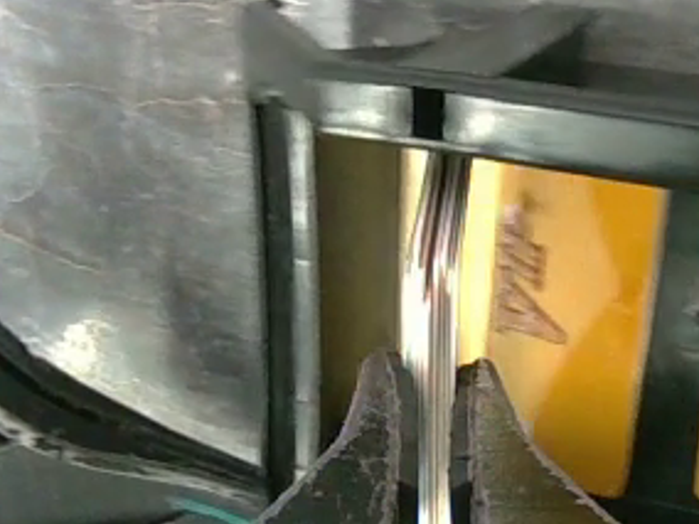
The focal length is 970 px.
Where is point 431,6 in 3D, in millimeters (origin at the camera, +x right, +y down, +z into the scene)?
(18, -54, 201)

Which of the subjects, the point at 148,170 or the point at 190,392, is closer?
the point at 148,170

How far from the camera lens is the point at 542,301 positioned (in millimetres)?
207

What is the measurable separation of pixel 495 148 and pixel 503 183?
0.241 feet

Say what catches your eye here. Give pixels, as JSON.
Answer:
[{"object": "whitish card", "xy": [446, 252]}]

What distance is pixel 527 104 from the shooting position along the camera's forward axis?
0.12m

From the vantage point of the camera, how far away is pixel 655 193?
18.8 centimetres

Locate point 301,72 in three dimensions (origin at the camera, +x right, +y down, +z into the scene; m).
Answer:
(-0.007, -0.027, 0.141)

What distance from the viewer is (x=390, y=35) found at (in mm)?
208

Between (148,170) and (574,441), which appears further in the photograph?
(148,170)

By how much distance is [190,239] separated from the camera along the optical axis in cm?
25.1

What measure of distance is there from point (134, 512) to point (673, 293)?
0.13 m

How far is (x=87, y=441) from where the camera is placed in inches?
8.33

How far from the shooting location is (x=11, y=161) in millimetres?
267

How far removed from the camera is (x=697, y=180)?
0.12 m

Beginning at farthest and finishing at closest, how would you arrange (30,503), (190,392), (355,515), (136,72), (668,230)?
(190,392) > (136,72) > (30,503) > (668,230) > (355,515)

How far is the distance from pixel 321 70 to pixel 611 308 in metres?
0.09

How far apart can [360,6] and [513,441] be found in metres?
0.13
